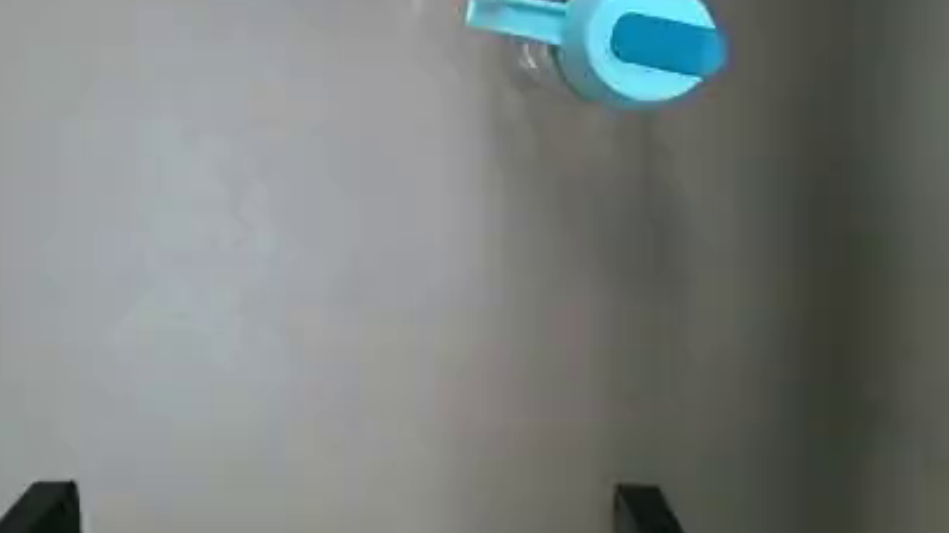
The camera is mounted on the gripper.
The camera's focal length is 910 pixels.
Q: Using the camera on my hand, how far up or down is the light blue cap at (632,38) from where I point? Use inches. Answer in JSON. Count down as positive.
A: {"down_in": -3.7}
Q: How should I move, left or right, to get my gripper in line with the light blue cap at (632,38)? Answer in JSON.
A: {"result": "right"}
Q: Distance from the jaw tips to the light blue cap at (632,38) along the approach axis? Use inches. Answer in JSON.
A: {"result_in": 10.3}
